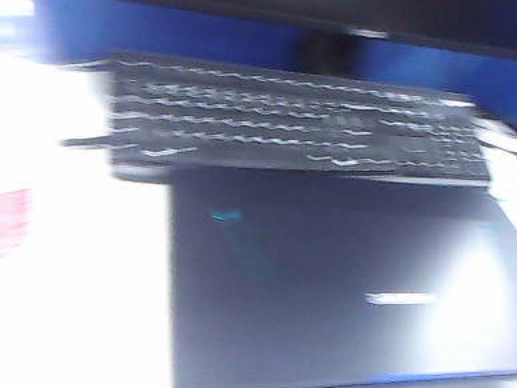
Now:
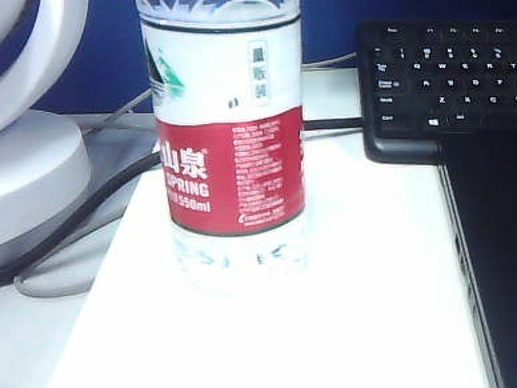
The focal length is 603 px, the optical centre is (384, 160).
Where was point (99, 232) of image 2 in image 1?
out of view
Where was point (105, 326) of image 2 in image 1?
out of view
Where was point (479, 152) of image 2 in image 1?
[195, 186]
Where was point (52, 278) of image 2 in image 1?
out of view
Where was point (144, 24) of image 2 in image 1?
out of view
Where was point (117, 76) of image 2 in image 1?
out of view
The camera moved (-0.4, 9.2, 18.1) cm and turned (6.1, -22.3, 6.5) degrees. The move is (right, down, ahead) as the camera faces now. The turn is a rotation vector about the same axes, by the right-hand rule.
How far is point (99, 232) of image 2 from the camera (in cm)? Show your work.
Match in image 1: out of view, so can't triangulate
Depth by eye ≈ 40.4 cm
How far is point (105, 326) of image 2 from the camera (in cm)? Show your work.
Match in image 1: out of view, so can't triangulate
Depth by eye ≈ 26.4 cm
